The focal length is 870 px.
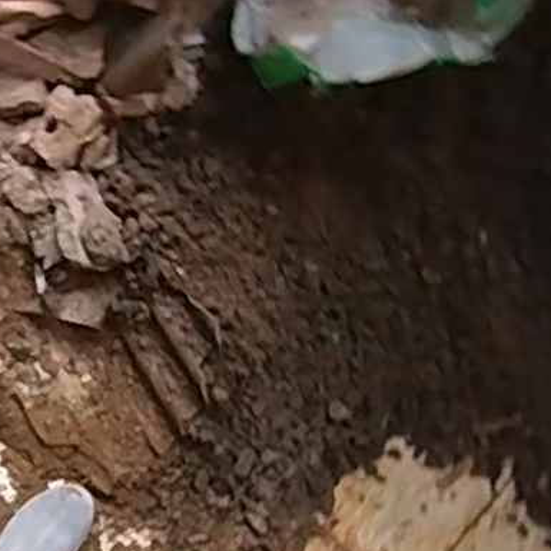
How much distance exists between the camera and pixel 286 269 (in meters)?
1.149

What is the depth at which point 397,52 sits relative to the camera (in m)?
0.937

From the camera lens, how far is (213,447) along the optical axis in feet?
4.031

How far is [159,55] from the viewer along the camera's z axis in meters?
1.043

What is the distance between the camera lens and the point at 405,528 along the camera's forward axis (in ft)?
4.281

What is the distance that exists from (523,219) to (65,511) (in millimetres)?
753

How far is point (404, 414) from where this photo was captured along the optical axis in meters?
1.312

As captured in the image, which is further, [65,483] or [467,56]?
[65,483]

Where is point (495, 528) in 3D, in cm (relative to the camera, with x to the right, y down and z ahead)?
(31.7, 36.6, 131.2)

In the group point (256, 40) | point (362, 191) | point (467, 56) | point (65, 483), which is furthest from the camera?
point (65, 483)

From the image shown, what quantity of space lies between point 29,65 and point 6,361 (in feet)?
1.445

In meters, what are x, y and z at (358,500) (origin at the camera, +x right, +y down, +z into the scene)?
(0.120, 0.328, 1.304)

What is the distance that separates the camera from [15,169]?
1126 millimetres

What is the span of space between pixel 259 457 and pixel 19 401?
1.197 feet

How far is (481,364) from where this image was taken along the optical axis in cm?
127.7

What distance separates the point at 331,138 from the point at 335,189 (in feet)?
0.243

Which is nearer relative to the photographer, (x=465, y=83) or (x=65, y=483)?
(x=465, y=83)

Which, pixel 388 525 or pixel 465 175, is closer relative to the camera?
pixel 465 175

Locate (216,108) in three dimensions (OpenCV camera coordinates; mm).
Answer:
(-74, -213, 1096)

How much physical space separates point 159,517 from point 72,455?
155mm

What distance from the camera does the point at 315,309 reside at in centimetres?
119.5

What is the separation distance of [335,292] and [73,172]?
391 millimetres

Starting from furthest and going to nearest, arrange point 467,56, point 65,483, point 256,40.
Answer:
point 65,483
point 256,40
point 467,56
